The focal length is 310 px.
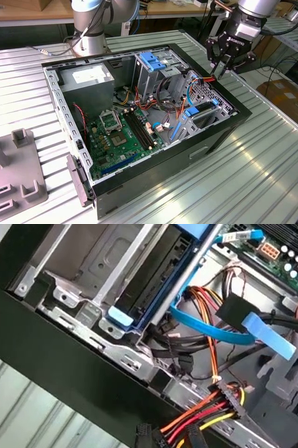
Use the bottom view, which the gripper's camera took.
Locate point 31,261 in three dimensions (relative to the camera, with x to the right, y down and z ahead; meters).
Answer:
(-0.071, -0.045, 0.181)

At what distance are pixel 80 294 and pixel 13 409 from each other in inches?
8.15

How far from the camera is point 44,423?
36.4 cm

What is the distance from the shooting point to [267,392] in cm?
33.5

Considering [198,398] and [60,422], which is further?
[60,422]

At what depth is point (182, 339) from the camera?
0.281m

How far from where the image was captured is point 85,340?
185mm

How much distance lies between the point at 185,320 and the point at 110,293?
0.230 ft

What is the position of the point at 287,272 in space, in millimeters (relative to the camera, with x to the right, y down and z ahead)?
(153, -71, 331)

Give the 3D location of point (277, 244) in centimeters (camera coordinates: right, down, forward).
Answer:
(14.2, -10.1, 32.9)

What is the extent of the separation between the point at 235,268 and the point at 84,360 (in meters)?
0.215

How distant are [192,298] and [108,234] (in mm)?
124

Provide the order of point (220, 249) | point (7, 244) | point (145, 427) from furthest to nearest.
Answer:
1. point (220, 249)
2. point (7, 244)
3. point (145, 427)

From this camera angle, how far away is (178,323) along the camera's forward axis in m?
0.332

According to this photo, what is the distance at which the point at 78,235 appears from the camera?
10.71 inches

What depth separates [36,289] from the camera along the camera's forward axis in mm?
182

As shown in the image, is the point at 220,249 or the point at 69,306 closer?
the point at 69,306

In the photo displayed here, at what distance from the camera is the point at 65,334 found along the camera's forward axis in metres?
0.180

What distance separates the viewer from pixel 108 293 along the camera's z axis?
199mm

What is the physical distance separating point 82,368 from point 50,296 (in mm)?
50

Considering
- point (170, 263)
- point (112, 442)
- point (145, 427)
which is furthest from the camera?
point (112, 442)

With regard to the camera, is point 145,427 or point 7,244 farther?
point 7,244

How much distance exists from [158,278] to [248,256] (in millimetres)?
177
